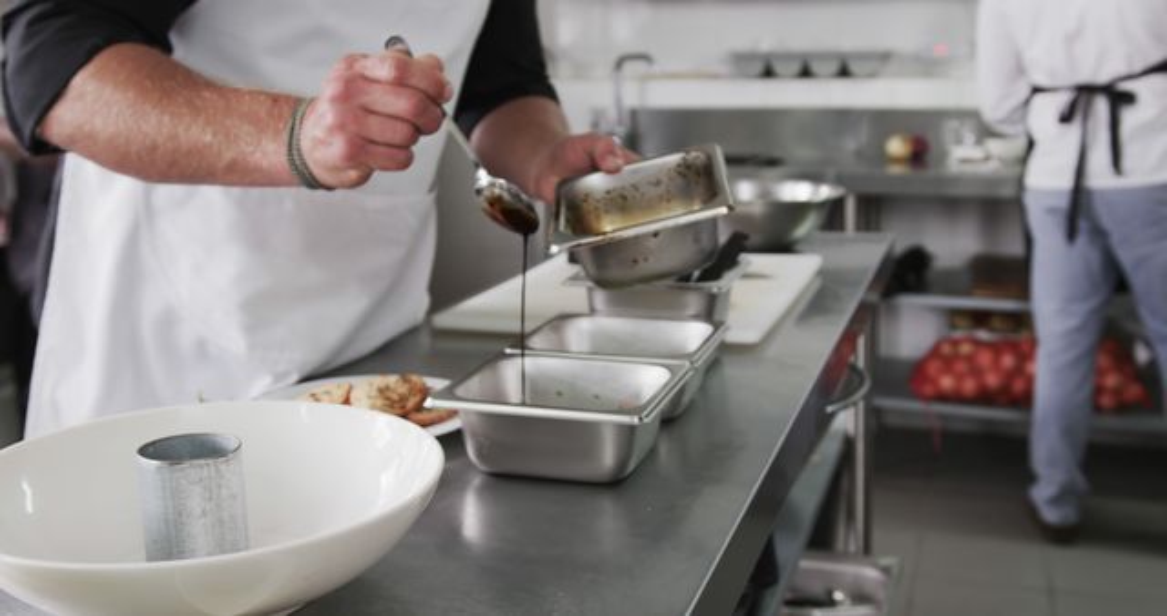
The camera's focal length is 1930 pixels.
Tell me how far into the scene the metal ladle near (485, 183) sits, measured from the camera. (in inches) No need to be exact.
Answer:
63 inches.
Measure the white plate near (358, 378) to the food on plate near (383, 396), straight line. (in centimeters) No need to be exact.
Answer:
15 centimeters.
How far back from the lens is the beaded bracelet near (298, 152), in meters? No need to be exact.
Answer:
1.39 meters.
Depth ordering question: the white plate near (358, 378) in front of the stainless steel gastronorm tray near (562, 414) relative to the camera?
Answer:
Nope.
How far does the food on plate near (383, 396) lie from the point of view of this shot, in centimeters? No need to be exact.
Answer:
147 centimeters.
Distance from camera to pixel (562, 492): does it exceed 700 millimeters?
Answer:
Yep.
